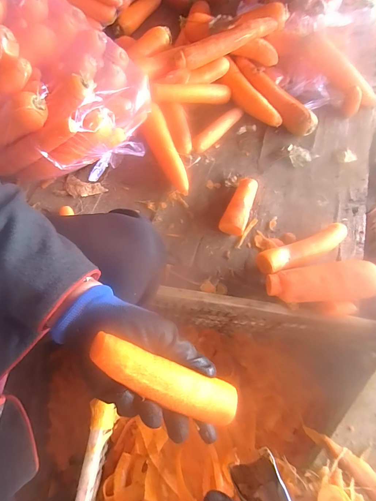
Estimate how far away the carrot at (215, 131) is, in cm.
62.5
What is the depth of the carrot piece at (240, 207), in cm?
54.0
